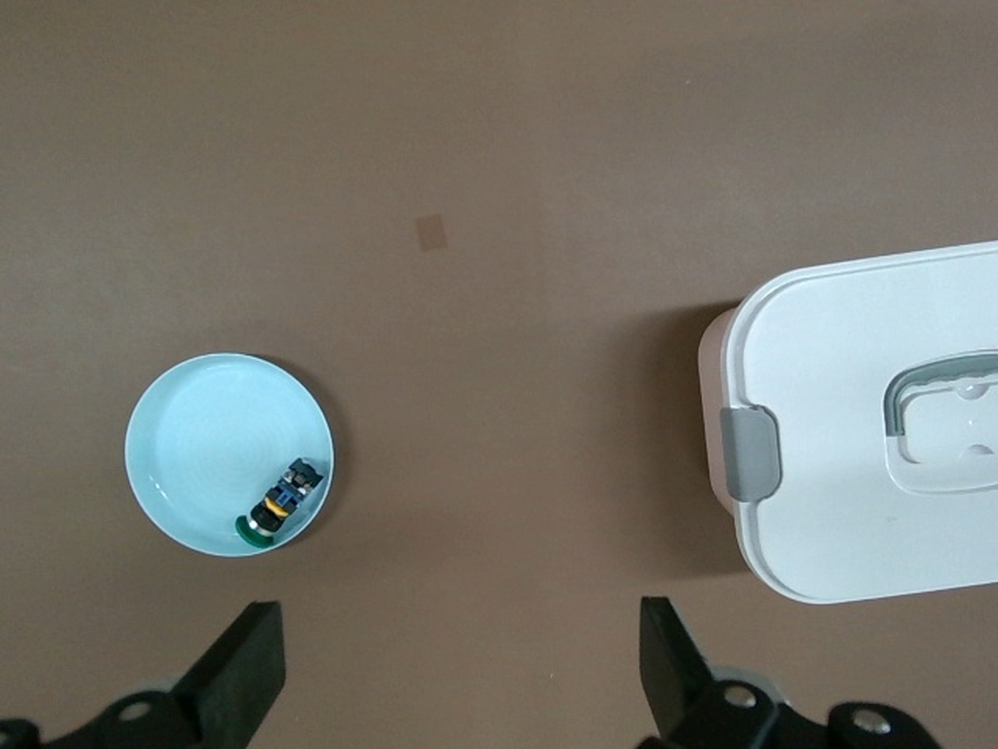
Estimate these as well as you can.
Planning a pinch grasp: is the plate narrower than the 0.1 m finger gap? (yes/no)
no

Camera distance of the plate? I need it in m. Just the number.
0.554

